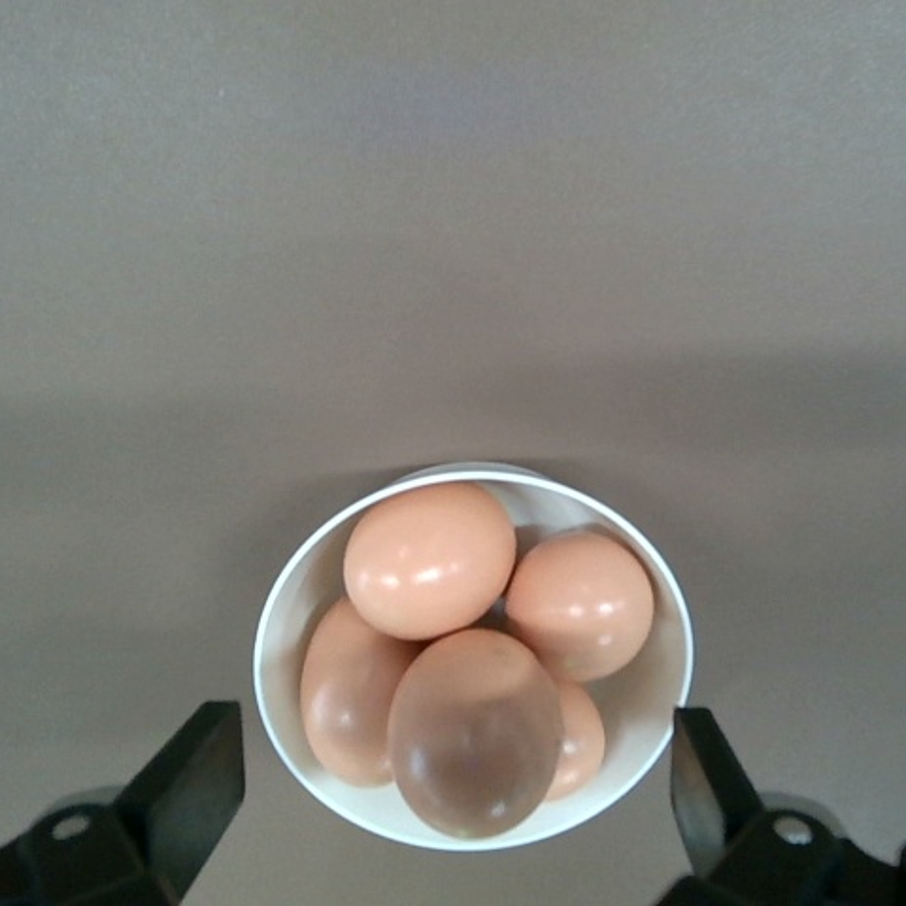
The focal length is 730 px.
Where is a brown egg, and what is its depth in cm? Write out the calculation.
Location: (429, 555)
Edge pixels: (348, 588), (515, 532)
Size in pixels = sqrt((515 - 348)^2 + (588 - 532)^2) = 176 px
True size ≈ 4.6 cm
Distance = focal length * true size / size in pixels = 730 * 4.6 / 176 = 19.1 cm
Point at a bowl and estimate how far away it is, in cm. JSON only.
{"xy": [635, 699], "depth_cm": 21.2}
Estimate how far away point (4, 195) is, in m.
0.196
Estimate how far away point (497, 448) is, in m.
0.226
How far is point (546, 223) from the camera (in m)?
0.208
